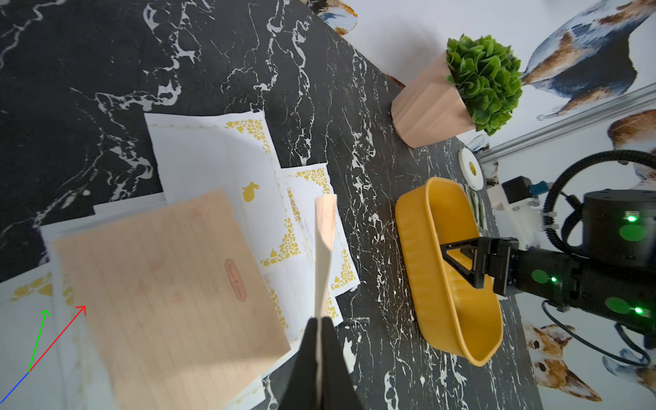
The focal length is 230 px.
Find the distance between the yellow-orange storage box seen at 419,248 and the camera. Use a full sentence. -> The camera depth at the yellow-orange storage box seen at 419,248 is 329 millimeters.
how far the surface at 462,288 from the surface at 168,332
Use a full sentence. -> From the surface at 462,288 to the surface at 168,332 it is 433 millimeters.
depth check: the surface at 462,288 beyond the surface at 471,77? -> yes
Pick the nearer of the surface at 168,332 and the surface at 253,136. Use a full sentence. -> Measured from the camera, the closer of the surface at 168,332 and the surface at 253,136 is the surface at 168,332.
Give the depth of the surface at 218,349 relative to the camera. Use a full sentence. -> From the viewpoint of this photo, the surface at 218,349 is 173 millimeters away.
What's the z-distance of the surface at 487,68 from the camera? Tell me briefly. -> The camera depth at the surface at 487,68 is 321 millimeters.
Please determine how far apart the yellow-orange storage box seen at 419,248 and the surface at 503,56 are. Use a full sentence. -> The surface at 503,56 lies at a distance from the yellow-orange storage box seen at 419,248 of about 280 millimeters.
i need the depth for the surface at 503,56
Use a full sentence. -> From the viewpoint of this photo, the surface at 503,56 is 322 millimeters away.
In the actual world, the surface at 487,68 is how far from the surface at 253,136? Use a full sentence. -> The surface at 487,68 and the surface at 253,136 sit about 336 millimeters from each other.
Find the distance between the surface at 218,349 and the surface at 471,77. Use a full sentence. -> Taking depth into account, the surface at 218,349 and the surface at 471,77 are 427 millimeters apart.
